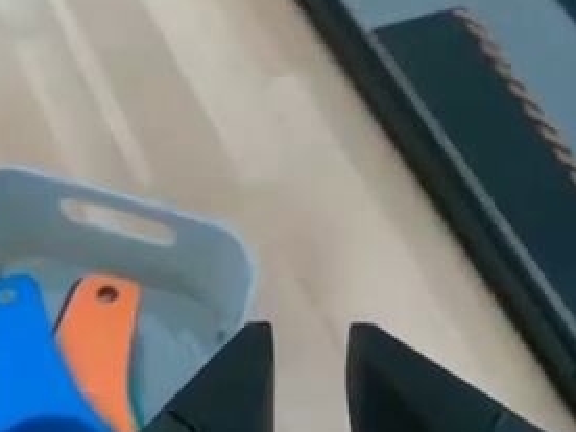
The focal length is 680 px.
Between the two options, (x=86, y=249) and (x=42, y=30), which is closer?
(x=86, y=249)

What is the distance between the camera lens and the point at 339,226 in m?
0.410

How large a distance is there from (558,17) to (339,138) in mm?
1630

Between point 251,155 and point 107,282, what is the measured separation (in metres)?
0.142

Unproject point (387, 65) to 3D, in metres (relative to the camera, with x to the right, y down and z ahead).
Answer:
(0.063, -0.097, 0.455)

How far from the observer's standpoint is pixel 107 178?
0.395 metres

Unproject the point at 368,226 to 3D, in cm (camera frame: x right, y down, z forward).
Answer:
(4.7, 0.7, 41.4)

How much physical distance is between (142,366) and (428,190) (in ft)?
0.680

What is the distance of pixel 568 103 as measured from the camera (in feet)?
5.608

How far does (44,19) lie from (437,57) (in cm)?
132.6

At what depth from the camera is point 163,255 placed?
33.3 cm

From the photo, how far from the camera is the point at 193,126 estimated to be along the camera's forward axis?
424 mm

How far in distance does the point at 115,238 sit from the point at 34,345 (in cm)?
7.2

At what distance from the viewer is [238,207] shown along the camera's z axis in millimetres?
403

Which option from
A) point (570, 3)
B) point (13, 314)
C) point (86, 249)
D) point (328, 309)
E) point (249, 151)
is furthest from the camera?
point (570, 3)

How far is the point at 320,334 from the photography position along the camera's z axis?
0.374m

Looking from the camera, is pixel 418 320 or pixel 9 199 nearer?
pixel 9 199

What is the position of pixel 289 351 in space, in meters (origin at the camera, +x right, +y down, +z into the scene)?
(0.000, 0.074, 0.366)

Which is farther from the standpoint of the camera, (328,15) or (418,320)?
(328,15)

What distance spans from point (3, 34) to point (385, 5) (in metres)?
1.448

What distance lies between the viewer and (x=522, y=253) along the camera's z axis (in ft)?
1.340

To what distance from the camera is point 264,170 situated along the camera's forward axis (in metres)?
0.419

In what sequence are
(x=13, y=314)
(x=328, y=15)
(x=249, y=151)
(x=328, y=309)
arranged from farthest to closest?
1. (x=328, y=15)
2. (x=249, y=151)
3. (x=328, y=309)
4. (x=13, y=314)
